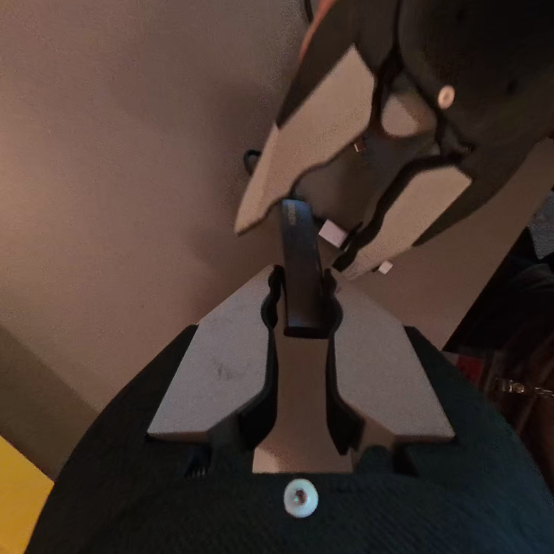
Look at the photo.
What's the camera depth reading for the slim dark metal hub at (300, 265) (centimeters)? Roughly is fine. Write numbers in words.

Fifteen centimetres

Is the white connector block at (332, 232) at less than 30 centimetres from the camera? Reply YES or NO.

YES

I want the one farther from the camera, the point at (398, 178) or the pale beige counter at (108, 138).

The pale beige counter at (108, 138)

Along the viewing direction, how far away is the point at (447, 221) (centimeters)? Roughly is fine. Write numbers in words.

Fourteen centimetres

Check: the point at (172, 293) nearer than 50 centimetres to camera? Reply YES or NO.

YES

